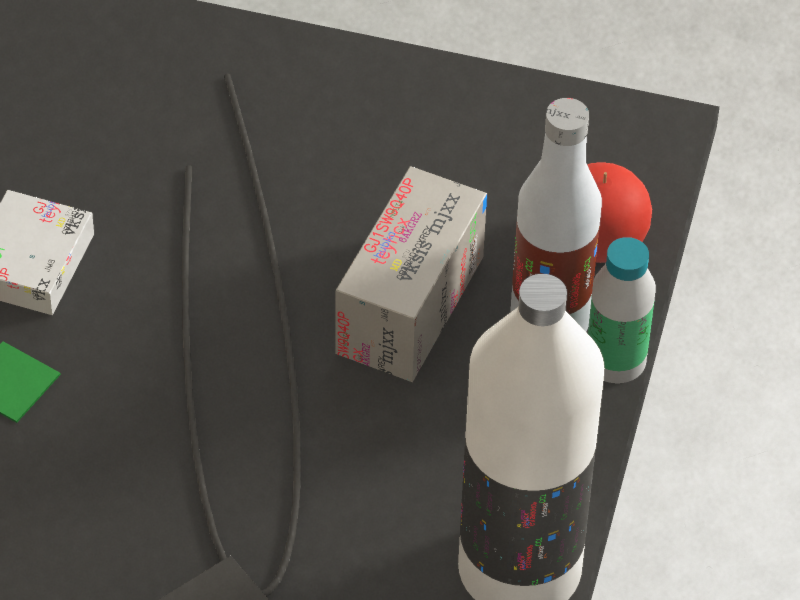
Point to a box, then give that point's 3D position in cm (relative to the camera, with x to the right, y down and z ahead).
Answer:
(410, 273), at (0.8, -1.9, 229.4)

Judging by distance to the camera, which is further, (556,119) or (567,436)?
(556,119)

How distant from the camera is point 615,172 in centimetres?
236.9

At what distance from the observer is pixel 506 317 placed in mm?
2025

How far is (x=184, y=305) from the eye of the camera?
2363 mm

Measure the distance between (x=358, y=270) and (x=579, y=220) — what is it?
0.562ft

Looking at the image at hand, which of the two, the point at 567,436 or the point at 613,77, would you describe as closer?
the point at 567,436

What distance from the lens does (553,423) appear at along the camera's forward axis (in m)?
2.024

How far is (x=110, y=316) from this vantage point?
236.2 cm

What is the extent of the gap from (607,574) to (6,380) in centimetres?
85.1

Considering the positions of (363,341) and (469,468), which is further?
(363,341)

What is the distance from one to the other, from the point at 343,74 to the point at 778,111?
95.3 centimetres

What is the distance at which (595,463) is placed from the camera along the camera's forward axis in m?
2.286

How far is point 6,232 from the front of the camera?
2.376 metres

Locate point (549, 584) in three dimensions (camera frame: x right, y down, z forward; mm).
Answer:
(104, 197, 2177)

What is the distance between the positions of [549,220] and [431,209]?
0.413ft

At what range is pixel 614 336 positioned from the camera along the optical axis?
2288 millimetres

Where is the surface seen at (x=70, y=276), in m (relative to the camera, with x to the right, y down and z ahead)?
(-0.250, -0.018, 2.380)
